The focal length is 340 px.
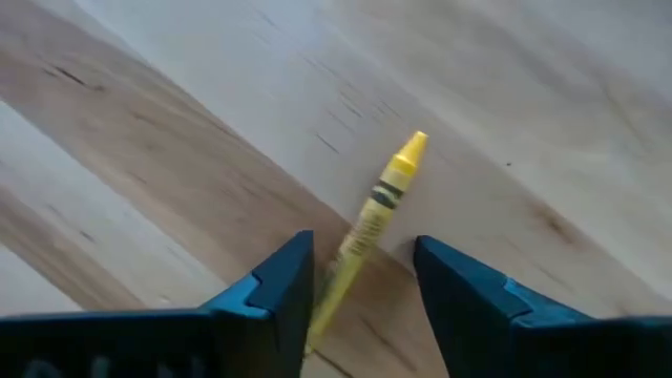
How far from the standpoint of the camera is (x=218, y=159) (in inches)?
4.34

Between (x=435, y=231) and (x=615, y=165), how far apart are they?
0.06 meters

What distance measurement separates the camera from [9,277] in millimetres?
122

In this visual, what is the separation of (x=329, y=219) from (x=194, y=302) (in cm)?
5.6

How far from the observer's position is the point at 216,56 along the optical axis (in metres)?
0.11

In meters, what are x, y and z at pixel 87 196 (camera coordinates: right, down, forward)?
(-0.087, 0.003, 0.116)

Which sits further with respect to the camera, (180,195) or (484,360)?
(180,195)

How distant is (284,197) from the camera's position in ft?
0.36

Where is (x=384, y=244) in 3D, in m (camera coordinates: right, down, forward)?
(0.014, 0.017, 0.108)

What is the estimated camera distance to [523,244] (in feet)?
0.34

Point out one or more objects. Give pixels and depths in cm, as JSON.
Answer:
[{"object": "thin yellow wax crayon", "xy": [375, 211], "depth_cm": 10.6}]

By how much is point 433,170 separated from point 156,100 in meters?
0.09

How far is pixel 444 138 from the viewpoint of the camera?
103 mm

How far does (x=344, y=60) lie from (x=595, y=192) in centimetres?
8.5

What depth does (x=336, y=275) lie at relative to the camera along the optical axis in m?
0.11

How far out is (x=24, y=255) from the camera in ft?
0.40

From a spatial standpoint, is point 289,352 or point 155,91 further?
point 155,91
